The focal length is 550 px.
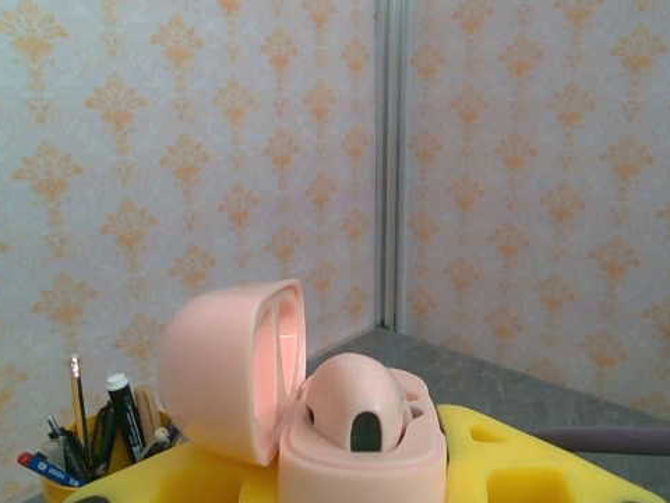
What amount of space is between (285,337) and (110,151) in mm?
521

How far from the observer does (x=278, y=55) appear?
0.68 meters

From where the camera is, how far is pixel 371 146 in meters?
0.84

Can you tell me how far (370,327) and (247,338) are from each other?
2.820 feet

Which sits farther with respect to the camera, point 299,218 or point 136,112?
point 299,218

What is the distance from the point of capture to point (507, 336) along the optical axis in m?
0.79

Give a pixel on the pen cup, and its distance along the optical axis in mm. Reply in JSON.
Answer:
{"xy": [90, 438], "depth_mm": 414}

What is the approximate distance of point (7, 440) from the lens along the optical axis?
523 millimetres

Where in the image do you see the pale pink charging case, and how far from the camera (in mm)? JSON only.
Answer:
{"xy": [362, 493], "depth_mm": 57}

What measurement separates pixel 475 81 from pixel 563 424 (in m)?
0.45

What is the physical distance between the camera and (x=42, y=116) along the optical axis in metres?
0.50

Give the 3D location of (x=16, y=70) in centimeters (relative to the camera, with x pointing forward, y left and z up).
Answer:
(47.5, 27.5, 15.6)

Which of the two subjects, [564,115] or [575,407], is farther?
[564,115]

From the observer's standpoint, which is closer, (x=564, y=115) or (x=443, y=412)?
(x=443, y=412)

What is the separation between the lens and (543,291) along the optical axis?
0.74m

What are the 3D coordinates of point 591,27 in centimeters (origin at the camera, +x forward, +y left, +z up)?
(62.9, -30.4, 26.6)

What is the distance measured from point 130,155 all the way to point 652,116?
1.886 ft

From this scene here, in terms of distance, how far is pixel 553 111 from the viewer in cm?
67.9

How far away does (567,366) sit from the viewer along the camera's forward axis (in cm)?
73.6
